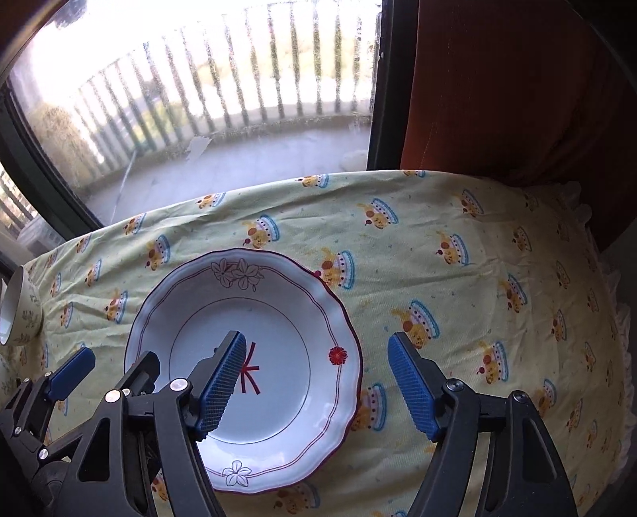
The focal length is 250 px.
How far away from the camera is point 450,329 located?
0.586 ft

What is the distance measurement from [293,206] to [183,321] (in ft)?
0.495

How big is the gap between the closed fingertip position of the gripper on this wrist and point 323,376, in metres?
0.038

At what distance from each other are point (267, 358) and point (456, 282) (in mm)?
174

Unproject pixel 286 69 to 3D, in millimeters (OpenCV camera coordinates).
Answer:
(-204, -1380, 1228)

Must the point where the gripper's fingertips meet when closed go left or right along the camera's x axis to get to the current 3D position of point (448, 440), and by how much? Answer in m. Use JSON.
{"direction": "right", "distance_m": 0.035}

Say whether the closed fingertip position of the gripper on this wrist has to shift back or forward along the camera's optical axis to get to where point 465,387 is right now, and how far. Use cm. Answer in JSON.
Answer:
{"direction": "back", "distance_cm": 6.0}

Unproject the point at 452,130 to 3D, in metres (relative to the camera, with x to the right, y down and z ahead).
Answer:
(0.164, -0.172, 0.226)

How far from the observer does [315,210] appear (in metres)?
0.240

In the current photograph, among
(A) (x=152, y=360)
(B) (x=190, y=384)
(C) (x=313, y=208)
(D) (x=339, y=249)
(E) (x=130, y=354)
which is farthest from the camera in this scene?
(C) (x=313, y=208)

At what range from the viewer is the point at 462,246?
21.3 centimetres

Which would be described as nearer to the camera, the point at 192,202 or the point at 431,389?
the point at 431,389

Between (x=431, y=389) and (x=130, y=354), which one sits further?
(x=130, y=354)

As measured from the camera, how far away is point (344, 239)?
0.732 feet

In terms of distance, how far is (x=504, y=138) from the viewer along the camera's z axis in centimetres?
19.8

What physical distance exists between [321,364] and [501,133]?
1.038 feet

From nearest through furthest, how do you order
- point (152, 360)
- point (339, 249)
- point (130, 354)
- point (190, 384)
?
point (190, 384), point (152, 360), point (130, 354), point (339, 249)

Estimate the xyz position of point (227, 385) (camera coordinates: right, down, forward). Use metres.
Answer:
(-0.036, 0.045, 0.087)

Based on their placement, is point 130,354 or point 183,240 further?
point 183,240

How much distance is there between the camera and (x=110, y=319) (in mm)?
190

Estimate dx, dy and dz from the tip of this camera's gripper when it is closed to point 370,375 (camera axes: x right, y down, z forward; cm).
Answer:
(3.9, 3.9, 3.8)

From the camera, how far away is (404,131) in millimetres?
347

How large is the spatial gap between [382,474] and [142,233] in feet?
1.117

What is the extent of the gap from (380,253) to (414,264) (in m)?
0.032

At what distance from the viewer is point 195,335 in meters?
0.177

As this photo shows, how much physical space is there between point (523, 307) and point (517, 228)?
106 millimetres

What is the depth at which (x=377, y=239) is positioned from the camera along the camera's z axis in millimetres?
222
